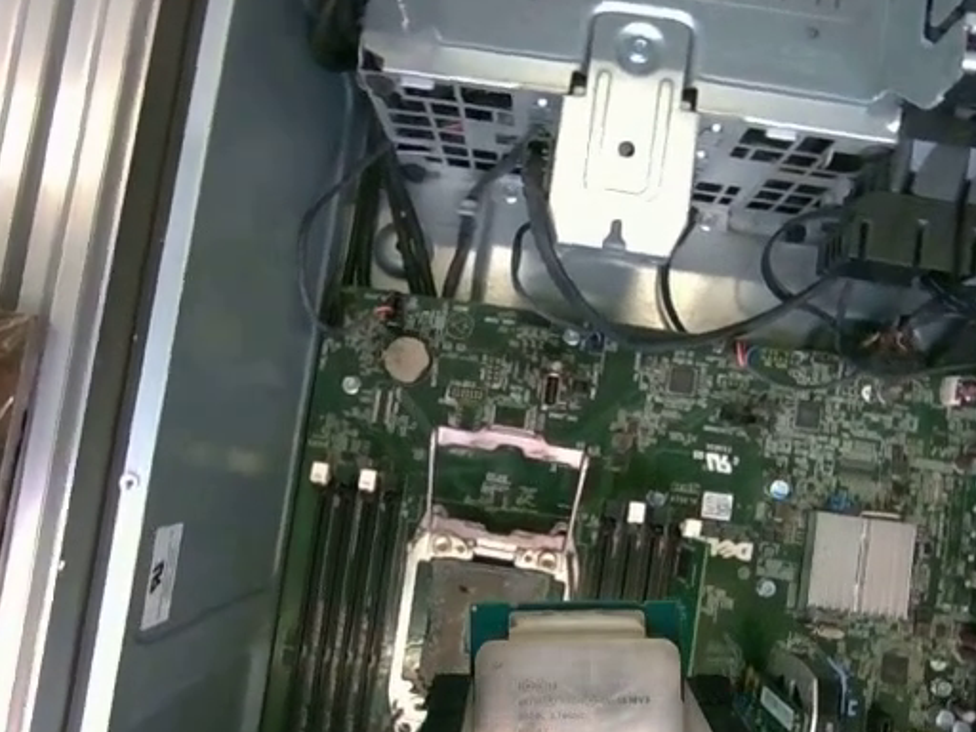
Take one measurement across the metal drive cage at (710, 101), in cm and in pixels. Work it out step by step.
True size ~ 19.4 cm
Opposite edges: (376, 101), (936, 101)
Apparent size = 936 - 376 = 560 px
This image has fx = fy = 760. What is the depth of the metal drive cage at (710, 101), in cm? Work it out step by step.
Distance = focal length * true size / apparent size = 760 * 19.4 / 560 = 26.3 cm
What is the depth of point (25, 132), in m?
0.367
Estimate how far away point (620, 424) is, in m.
0.337
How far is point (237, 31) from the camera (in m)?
0.203
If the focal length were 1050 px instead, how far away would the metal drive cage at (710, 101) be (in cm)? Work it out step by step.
Distance = focal length * true size / apparent size = 1050 * 19.4 / 560 = 36.4 cm
